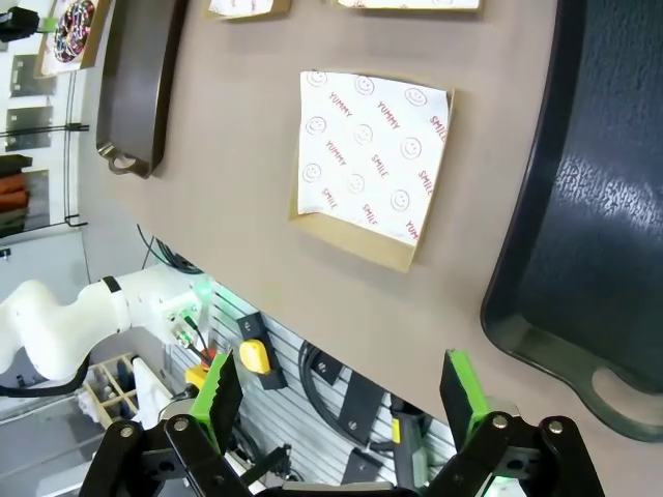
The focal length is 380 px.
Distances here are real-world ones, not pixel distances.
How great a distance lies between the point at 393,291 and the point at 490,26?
0.24 m

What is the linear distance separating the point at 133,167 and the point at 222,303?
12.72 inches

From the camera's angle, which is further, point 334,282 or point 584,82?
point 334,282

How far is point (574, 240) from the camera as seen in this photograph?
225mm

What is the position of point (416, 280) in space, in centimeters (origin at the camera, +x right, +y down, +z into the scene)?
(7.3, 2.0, 31.7)

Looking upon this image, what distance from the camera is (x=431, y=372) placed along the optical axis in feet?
1.06

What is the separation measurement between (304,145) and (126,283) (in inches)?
22.00

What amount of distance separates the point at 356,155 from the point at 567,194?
0.583ft

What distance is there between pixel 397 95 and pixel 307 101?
3.04 inches

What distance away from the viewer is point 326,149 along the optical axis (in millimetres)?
329

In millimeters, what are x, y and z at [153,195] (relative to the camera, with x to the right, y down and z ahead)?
(-293, -101, 565)

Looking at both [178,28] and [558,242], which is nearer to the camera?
[558,242]

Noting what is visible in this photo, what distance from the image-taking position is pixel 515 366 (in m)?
0.28

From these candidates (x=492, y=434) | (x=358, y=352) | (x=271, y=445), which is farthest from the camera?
(x=271, y=445)

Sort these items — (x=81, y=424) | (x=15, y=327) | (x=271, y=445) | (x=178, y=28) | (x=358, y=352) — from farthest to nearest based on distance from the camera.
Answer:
1. (x=81, y=424)
2. (x=271, y=445)
3. (x=15, y=327)
4. (x=178, y=28)
5. (x=358, y=352)

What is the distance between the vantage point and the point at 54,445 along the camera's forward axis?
7.386 ft

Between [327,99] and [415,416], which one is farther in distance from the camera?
[415,416]

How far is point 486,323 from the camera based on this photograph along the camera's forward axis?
25.2 centimetres

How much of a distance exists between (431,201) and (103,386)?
3.24 metres

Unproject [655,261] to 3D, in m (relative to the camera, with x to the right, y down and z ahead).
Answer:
(0.220, 0.003, 0.188)

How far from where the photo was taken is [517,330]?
0.831ft

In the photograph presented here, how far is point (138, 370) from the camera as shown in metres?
1.00

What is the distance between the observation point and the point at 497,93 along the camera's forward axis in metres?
0.24
